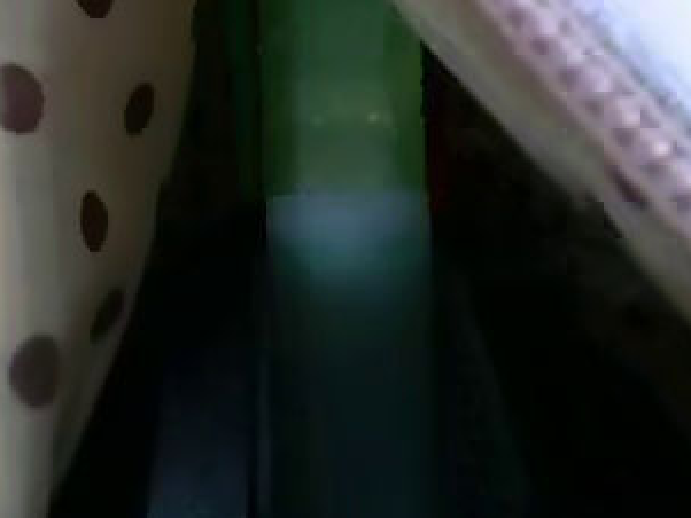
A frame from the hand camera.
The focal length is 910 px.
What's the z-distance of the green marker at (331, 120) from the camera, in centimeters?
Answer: 7.9 cm
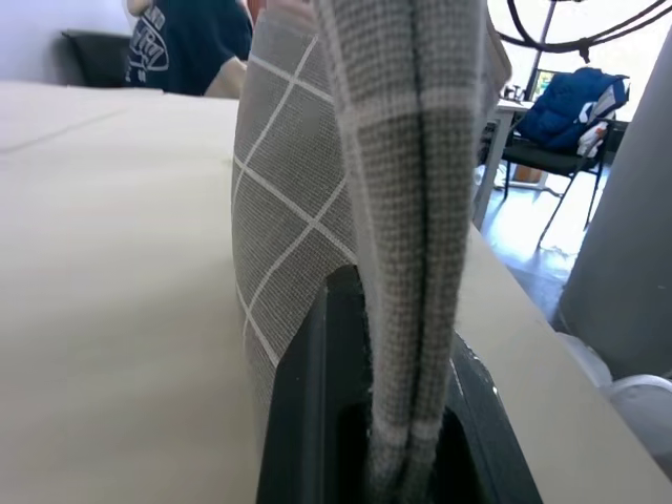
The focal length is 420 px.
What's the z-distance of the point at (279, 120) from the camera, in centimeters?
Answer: 11.9 cm
